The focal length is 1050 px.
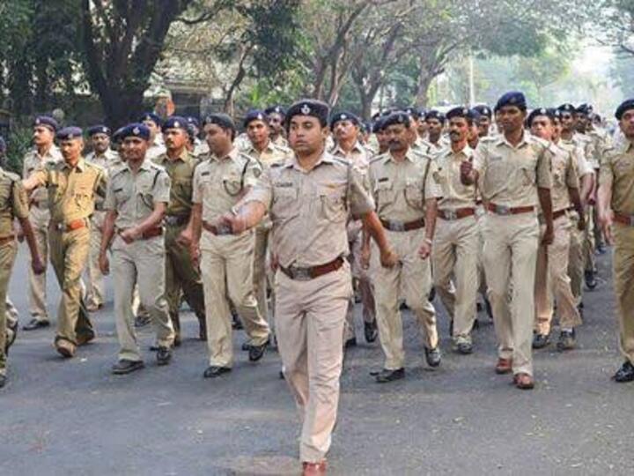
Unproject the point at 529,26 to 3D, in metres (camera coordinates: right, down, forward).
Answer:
(8.16, -8.12, 40.25)

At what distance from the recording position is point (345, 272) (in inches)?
221

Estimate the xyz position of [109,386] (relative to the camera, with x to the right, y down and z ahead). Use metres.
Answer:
(-1.52, 1.09, 7.68)

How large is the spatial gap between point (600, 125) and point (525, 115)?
26.5ft

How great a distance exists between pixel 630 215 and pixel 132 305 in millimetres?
3772

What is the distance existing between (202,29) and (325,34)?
12.5 ft

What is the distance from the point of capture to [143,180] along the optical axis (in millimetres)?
8117

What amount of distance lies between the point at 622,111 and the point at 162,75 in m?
22.7

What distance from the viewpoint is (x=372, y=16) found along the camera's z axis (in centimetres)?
3238

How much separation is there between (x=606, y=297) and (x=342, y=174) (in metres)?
6.13

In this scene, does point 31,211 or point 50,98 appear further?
point 50,98

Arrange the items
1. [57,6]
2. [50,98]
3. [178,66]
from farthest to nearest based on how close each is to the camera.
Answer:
[178,66] > [50,98] > [57,6]

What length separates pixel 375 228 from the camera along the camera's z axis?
18.6 feet

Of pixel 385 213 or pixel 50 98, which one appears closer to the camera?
pixel 385 213

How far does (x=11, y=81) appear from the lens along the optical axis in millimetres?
25266

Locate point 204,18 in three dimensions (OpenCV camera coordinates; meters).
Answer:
(-2.70, -5.27, 25.27)

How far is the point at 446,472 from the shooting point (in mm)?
5406

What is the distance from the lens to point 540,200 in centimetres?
733

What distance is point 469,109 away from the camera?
9250 mm

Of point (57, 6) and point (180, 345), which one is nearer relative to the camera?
point (180, 345)

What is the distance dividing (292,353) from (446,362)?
8.90ft

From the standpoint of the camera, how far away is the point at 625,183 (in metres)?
7.06

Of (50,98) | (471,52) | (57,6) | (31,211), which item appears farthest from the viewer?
(471,52)
